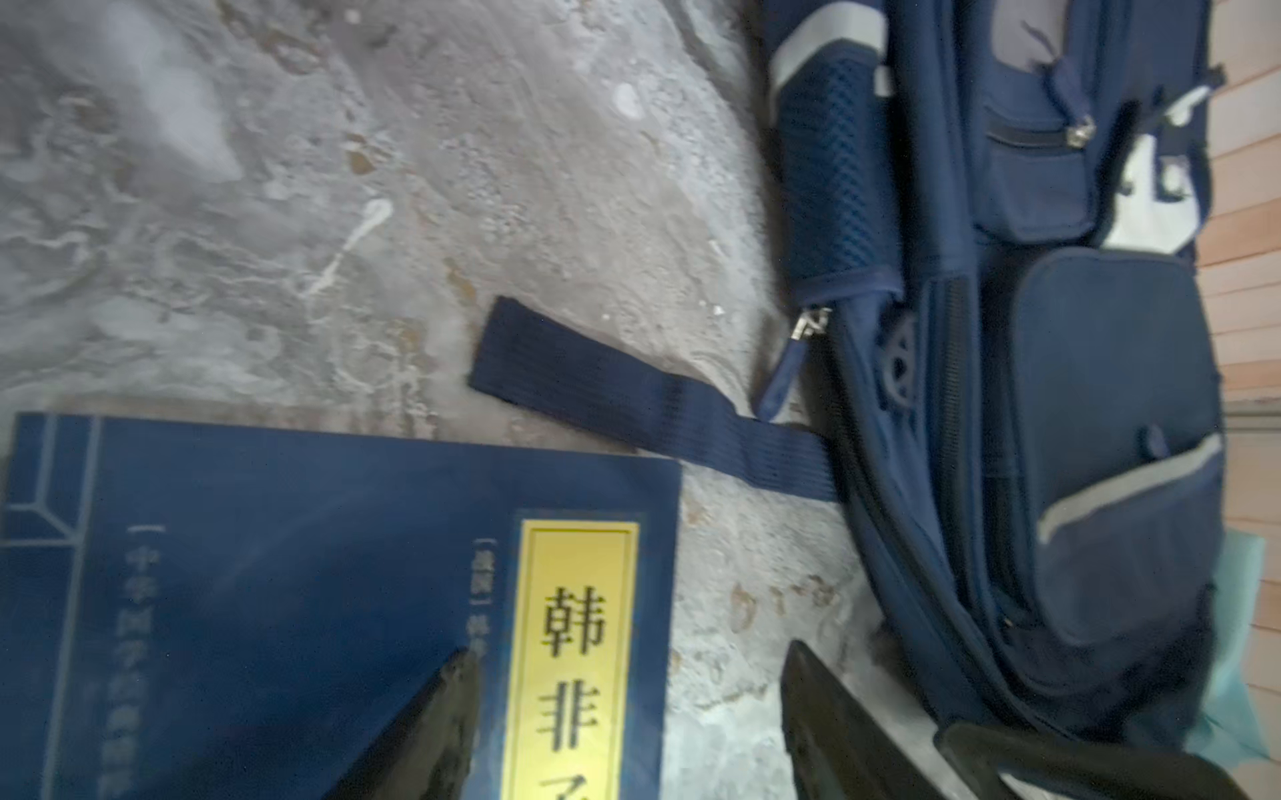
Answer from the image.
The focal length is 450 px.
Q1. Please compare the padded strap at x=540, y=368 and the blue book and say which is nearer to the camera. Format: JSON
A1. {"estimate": "blue book"}

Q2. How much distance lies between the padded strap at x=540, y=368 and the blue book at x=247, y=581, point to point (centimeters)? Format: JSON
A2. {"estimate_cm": 7.8}

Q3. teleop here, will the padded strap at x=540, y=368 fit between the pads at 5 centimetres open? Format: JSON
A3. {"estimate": true}

